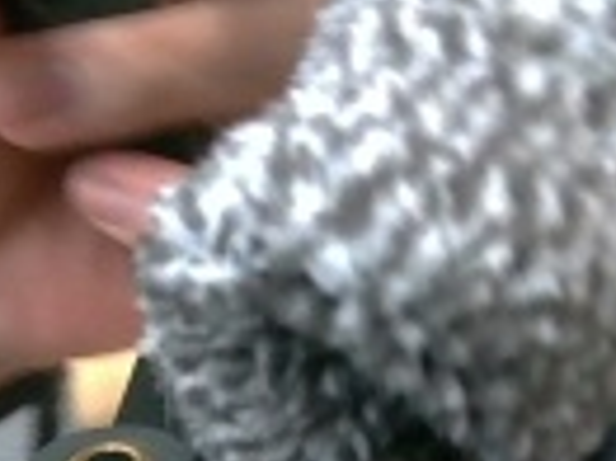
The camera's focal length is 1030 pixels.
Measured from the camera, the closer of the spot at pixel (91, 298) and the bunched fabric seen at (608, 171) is the bunched fabric seen at (608, 171).
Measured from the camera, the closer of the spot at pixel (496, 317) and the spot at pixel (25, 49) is the spot at pixel (496, 317).
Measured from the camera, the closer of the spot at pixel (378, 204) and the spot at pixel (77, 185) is the spot at pixel (378, 204).
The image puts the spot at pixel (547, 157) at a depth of 6.0cm.
